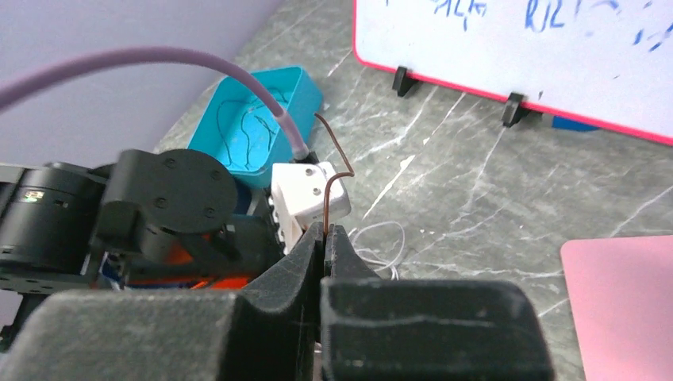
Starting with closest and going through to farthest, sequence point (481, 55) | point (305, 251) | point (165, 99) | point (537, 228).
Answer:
1. point (305, 251)
2. point (537, 228)
3. point (481, 55)
4. point (165, 99)

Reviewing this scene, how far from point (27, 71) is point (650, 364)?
85.3 cm

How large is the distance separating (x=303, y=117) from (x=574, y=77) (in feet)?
1.09

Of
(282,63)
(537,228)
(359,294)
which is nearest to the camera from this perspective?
(359,294)

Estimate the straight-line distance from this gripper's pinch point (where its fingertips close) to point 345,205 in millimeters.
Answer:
121

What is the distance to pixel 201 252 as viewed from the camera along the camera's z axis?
0.742ft

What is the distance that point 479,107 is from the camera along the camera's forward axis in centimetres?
41.5

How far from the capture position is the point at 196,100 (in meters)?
0.72

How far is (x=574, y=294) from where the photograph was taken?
0.954 feet

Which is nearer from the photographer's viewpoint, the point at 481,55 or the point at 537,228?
the point at 537,228

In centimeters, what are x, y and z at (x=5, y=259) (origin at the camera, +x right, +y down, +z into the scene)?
(-17.8, 3.7, 18.0)

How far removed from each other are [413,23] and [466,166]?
187mm

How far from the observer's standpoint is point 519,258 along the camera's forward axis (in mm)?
324

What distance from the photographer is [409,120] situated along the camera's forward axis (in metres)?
0.45

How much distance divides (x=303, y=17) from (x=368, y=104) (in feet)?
1.00

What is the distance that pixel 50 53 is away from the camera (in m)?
0.56

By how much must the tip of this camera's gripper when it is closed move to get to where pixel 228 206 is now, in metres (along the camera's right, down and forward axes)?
(-0.065, -0.008, 0.066)

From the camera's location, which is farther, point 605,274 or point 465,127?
point 465,127

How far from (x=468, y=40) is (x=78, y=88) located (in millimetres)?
643

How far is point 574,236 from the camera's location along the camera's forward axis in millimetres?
311

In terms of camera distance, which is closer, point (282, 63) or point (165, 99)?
point (282, 63)

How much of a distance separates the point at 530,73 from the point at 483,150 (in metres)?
0.09

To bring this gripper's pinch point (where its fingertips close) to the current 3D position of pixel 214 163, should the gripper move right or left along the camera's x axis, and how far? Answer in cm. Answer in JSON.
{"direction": "left", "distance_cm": 7.7}

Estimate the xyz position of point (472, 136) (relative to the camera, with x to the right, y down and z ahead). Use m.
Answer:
(0.152, -0.062, 0.402)

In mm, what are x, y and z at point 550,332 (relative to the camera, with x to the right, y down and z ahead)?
(176, 121, 288)

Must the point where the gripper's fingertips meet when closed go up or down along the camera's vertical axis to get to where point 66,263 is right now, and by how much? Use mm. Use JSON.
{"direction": "down", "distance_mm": 24}

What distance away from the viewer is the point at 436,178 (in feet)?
1.31
